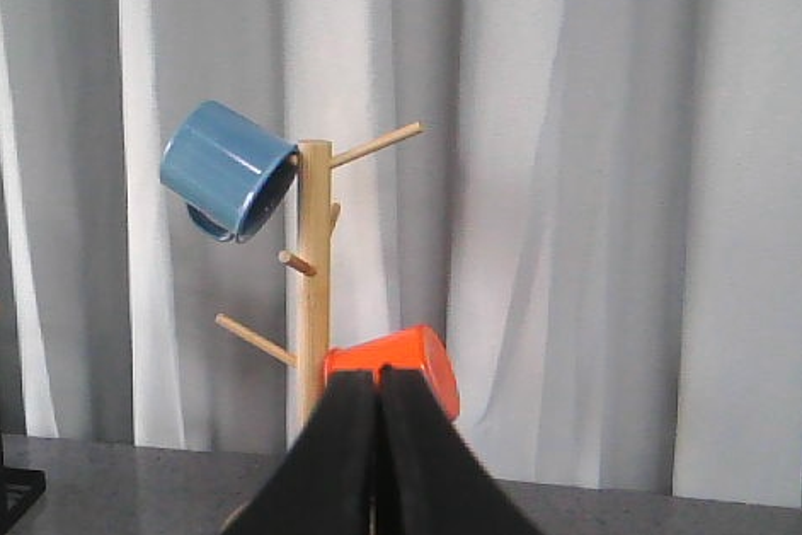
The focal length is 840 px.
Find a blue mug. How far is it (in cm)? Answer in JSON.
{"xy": [232, 169], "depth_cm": 53.7}
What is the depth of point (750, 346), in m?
0.63
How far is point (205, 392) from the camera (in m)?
0.74
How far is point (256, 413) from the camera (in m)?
0.75
